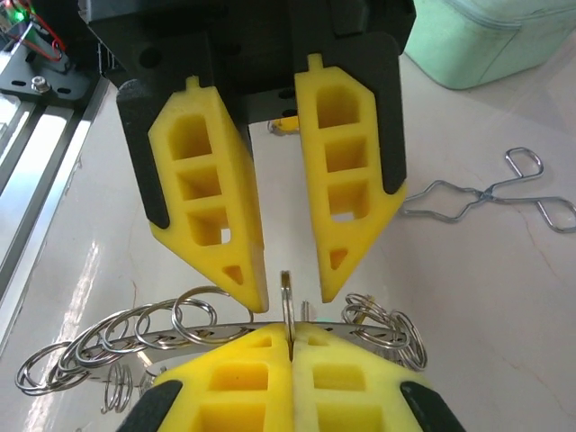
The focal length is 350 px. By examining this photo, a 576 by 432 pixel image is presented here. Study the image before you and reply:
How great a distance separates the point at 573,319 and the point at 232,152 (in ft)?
1.129

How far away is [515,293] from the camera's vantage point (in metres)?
0.299

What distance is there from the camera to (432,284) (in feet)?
0.940

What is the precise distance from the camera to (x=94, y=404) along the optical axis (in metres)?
0.201

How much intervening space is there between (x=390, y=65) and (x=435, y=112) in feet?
1.165

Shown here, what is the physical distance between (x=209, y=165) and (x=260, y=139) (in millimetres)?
242

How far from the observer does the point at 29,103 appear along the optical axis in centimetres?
29.7

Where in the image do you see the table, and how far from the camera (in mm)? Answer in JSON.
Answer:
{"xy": [85, 271], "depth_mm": 237}

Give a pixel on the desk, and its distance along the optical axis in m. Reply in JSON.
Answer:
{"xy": [505, 297], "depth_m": 0.295}

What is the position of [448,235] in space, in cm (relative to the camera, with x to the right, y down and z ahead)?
(14.6, 1.7, 31.6)

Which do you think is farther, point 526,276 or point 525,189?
point 525,189

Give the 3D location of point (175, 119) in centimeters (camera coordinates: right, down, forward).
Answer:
(-2.9, -2.5, 9.2)

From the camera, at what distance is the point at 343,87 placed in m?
0.091

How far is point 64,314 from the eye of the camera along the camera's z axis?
0.724 ft

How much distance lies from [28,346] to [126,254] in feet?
0.250

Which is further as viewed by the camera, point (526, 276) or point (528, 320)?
point (526, 276)

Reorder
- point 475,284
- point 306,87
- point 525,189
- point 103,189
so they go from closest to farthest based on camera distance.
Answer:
1. point 306,87
2. point 103,189
3. point 475,284
4. point 525,189

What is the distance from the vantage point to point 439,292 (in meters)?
0.284

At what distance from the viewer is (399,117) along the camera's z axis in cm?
9.1
